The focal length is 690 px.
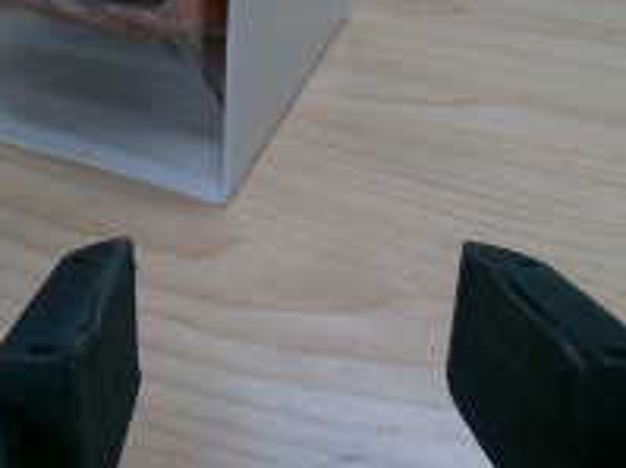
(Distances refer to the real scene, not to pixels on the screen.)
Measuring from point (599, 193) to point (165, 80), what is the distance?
0.525 ft

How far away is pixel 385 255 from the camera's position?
210 mm

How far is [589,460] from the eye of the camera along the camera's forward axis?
77 millimetres

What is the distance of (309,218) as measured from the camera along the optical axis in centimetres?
22.0

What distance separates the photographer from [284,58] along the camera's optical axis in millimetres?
237

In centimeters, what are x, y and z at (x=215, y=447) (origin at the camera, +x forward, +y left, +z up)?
(16.6, 2.4, -5.3)

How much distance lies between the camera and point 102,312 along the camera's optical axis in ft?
0.27

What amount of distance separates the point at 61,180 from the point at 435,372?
0.14m

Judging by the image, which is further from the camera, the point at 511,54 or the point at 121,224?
the point at 511,54

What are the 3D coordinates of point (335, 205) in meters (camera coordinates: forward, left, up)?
(0.224, -0.006, 0.009)

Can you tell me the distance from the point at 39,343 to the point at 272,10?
0.16 metres

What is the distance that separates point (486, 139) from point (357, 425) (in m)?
0.12

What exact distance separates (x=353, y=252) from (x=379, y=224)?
15 millimetres

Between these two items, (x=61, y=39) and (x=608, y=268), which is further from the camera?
(x=61, y=39)

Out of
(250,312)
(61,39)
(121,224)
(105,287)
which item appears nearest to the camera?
(105,287)

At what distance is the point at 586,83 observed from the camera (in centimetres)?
27.3

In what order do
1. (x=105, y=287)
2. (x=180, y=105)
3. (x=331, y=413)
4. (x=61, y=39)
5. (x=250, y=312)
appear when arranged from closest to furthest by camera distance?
(x=105, y=287) → (x=331, y=413) → (x=250, y=312) → (x=180, y=105) → (x=61, y=39)

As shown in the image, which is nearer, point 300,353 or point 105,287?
point 105,287

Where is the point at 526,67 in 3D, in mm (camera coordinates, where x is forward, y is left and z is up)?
(279, -82, 64)

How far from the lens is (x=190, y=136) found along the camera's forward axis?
0.796 feet

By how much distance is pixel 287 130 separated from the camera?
0.821 feet

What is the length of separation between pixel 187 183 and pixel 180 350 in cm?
6.5

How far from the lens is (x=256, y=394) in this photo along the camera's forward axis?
0.578 feet
